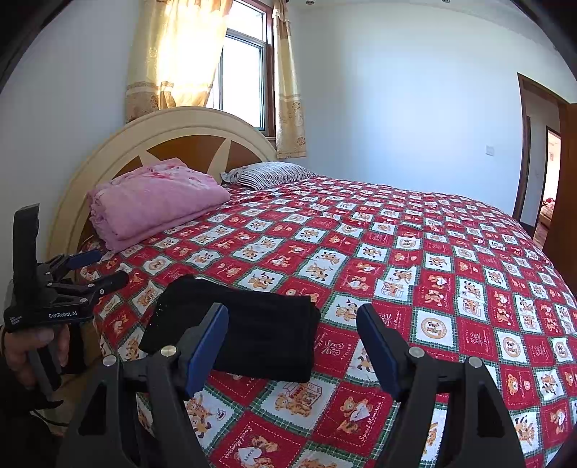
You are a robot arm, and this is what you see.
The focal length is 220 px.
Q1. Guess how far the spot at (257, 197) is from the lens. I need it in cm.
A1. Around 104.3 centimetres.

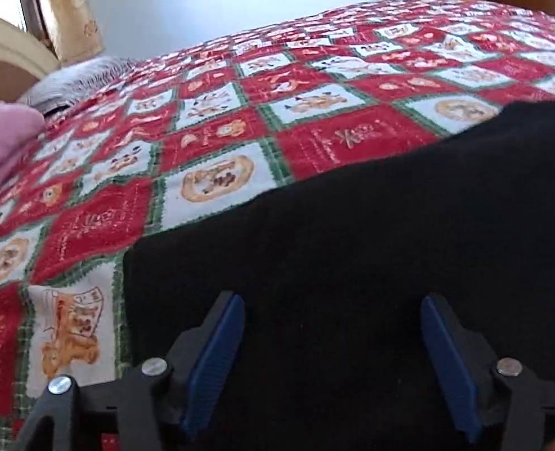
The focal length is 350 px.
Q2. Guess how far the spot at (416, 379) is from the lens. I need it in cm.
A2. Around 9.1 centimetres.

